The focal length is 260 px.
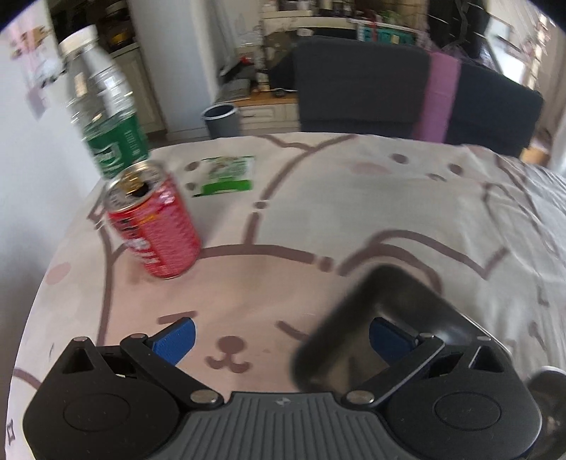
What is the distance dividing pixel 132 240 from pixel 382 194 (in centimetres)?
25.4

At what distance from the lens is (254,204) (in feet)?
0.911

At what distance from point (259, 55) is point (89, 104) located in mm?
1935

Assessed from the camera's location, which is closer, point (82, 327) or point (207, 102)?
point (82, 327)

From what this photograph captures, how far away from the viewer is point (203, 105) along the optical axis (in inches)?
65.61

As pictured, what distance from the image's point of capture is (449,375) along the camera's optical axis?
61mm

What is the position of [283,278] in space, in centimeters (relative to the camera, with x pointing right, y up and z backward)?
(0.1, -1.7, -22.4)

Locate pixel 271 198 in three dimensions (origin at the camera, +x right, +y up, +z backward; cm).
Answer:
(-1.1, 6.5, -28.1)

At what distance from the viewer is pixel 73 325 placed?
207 millimetres

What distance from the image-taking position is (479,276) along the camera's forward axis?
207 millimetres

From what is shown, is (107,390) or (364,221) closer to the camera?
(107,390)

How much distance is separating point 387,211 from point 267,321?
167 millimetres

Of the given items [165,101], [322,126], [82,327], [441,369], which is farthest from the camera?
[165,101]

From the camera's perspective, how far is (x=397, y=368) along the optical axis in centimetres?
7.1

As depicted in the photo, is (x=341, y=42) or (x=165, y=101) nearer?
(x=341, y=42)

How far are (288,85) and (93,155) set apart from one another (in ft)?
5.976

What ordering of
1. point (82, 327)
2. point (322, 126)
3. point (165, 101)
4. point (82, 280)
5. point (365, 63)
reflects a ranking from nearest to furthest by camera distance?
point (82, 327) → point (82, 280) → point (365, 63) → point (322, 126) → point (165, 101)

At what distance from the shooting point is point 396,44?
1.577ft

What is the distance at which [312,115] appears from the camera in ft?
2.175

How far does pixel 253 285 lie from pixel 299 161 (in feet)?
0.582

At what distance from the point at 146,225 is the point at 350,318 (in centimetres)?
17.0

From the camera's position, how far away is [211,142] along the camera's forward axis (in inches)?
14.37

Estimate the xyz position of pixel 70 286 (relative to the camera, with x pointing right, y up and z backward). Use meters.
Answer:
(-0.247, -0.032, -0.235)
